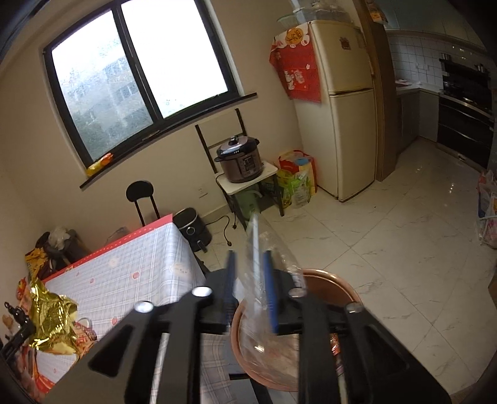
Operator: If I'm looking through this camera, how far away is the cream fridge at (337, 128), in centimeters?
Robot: roughly 105.7 centimeters
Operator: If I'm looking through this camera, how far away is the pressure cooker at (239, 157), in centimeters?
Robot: roughly 113.1 centimeters
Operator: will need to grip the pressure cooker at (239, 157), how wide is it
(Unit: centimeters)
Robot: roughly 26.4 centimeters
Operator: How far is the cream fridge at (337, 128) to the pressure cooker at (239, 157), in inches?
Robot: roughly 26.1 inches
